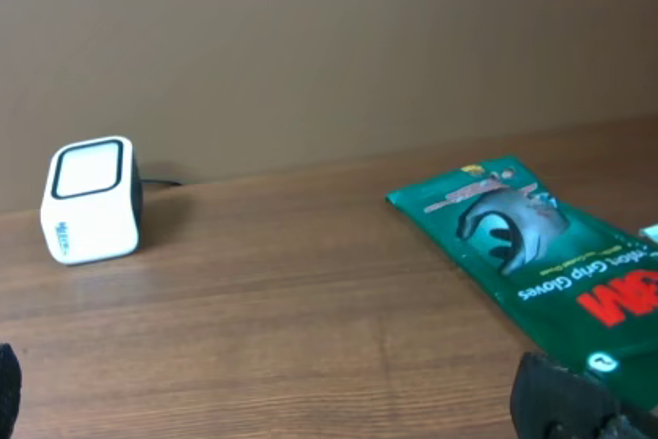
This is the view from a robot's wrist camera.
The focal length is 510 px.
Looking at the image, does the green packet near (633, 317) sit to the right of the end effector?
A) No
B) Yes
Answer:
B
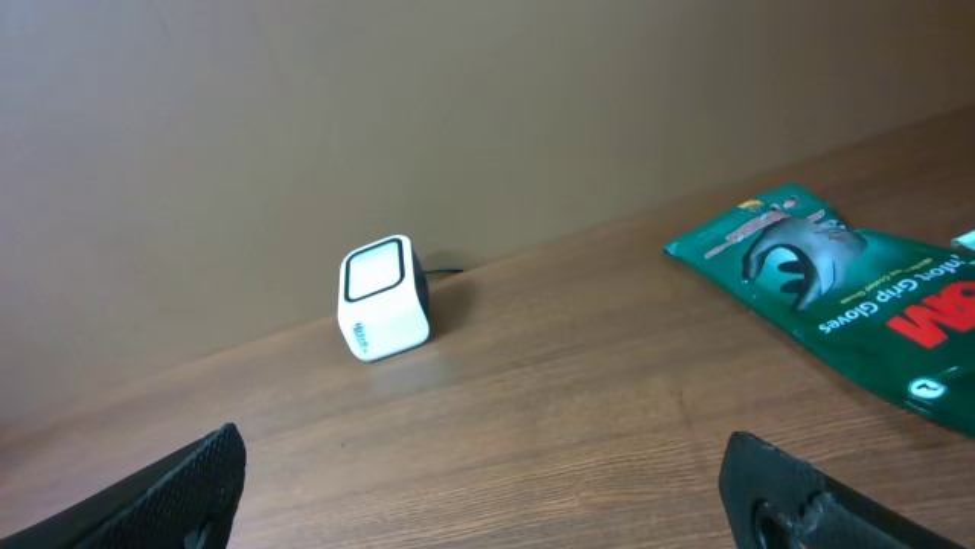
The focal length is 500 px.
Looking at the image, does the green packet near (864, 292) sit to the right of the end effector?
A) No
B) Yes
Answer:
B
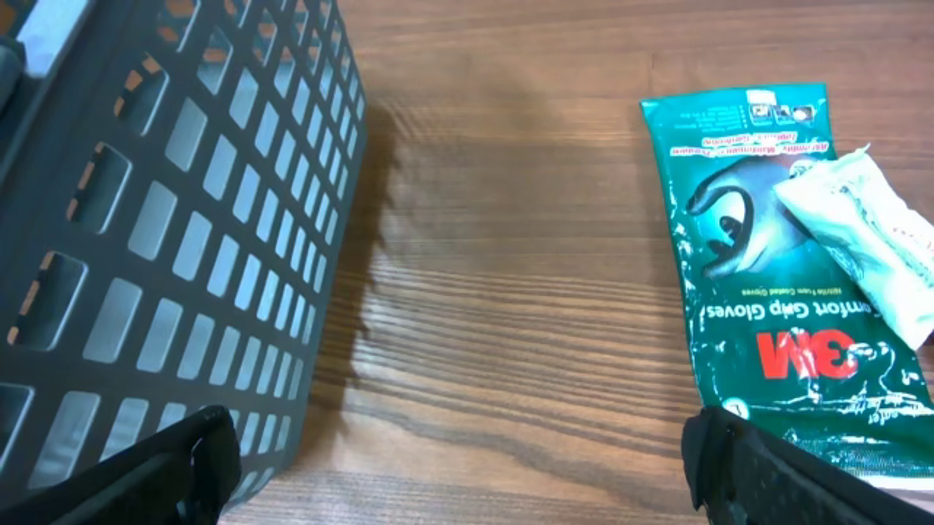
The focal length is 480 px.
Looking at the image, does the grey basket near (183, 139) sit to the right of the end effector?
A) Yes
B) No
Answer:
B
